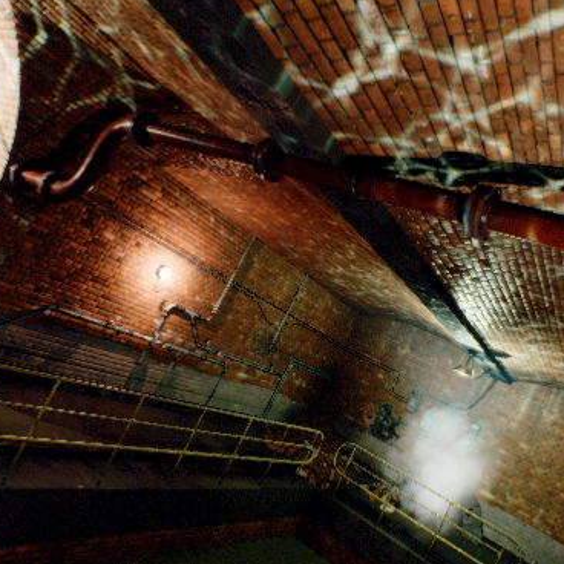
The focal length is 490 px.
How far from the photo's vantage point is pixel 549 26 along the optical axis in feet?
7.47

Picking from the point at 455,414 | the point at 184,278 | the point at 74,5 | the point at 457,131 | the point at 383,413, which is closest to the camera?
the point at 457,131

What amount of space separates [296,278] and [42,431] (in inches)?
255

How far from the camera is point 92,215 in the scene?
8.05 metres

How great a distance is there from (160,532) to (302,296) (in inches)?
251

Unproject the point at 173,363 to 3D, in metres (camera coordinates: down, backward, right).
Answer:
(1.66, -10.00, -2.06)

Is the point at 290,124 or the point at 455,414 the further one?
the point at 455,414

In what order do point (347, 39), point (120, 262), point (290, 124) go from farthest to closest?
point (120, 262)
point (290, 124)
point (347, 39)

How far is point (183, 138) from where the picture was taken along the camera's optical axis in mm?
5285

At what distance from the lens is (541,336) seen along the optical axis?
7.36m

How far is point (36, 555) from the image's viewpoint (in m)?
6.39

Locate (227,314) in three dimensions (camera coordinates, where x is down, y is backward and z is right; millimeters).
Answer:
(746, -10821, -1101)

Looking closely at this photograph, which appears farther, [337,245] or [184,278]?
[184,278]

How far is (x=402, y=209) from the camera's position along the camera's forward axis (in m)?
4.72

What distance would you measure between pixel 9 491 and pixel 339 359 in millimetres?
10198

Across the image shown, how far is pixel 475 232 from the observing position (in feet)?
10.5

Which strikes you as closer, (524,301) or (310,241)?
(524,301)

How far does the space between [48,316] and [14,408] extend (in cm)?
141

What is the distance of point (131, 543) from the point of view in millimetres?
7532

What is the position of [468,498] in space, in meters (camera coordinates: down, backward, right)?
(5.34, -11.28, 4.59)

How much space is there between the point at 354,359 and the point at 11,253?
9668mm

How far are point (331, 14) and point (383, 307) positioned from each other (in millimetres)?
10778

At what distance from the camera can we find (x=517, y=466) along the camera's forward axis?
11107 millimetres
